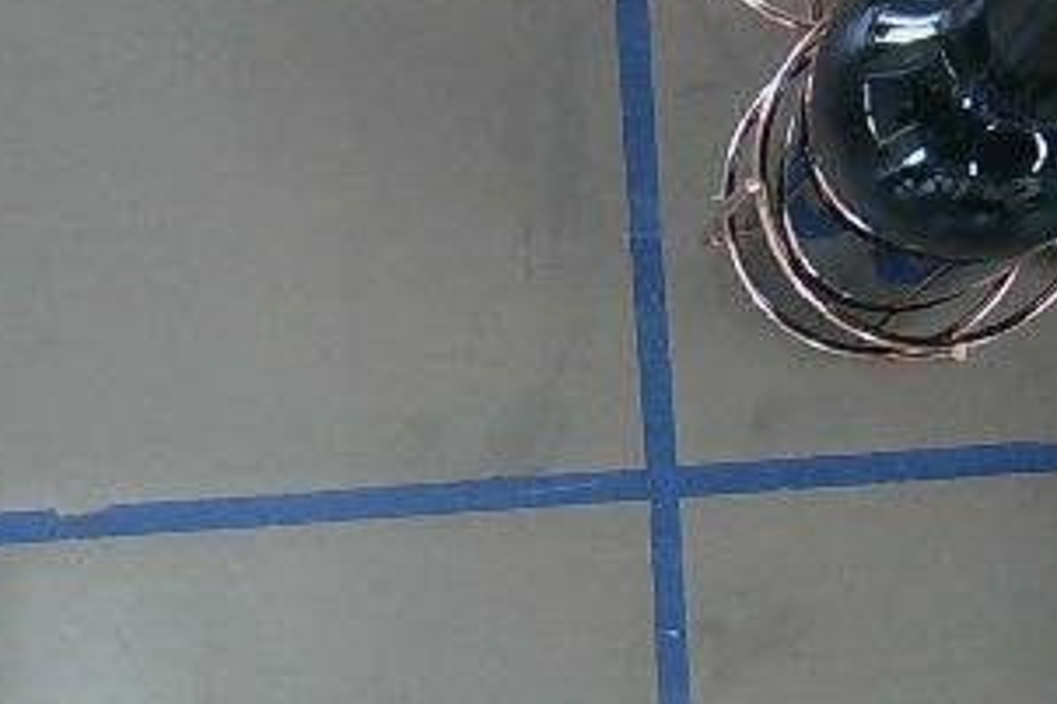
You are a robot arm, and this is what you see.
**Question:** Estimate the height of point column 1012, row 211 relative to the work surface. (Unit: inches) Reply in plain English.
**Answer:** It's 6.5 inches up.

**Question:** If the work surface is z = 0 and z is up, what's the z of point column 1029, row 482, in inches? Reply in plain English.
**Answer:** It's 0.0 inches up.

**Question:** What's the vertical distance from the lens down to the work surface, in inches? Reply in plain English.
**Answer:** It's 19.9 inches up.

